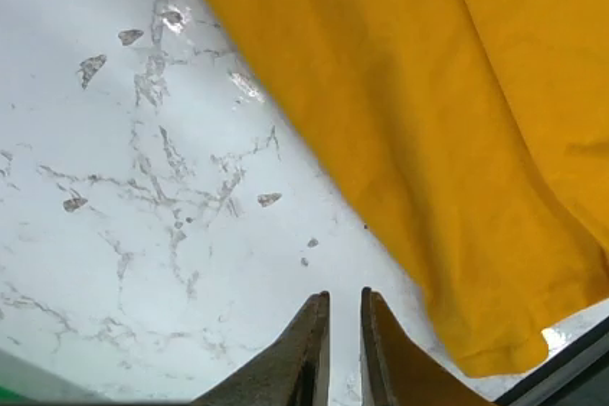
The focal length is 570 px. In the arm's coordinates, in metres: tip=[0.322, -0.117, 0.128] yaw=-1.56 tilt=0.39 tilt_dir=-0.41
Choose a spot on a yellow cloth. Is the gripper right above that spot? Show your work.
Yellow cloth: pixel (503, 59)
Spot straight below the gripper: (302, 142)
Offset right in the picture ≈ 0.088 m
Offset up in the picture ≈ 0.032 m
Picture right, in the arm's axes = (cos(yaw), sin(yaw)) = (cos(-1.56), sin(-1.56)) = (0.011, -1.000)
Picture up, in the arm's axes = (-sin(yaw), cos(yaw)) = (1.000, 0.011)
Move = offset right · picture right + offset up · picture up = 0.088 · (0.011, -1.000) + 0.032 · (1.000, 0.011) = (0.033, -0.088) m
New position = tip + move = (0.322, -0.117) + (0.033, -0.088) = (0.355, -0.205) m
Distance to move = √(0.033² + (-0.088)²) = 0.094 m
Lined up (within 0.02 m)? 0.094 ≥ 0.02, so no
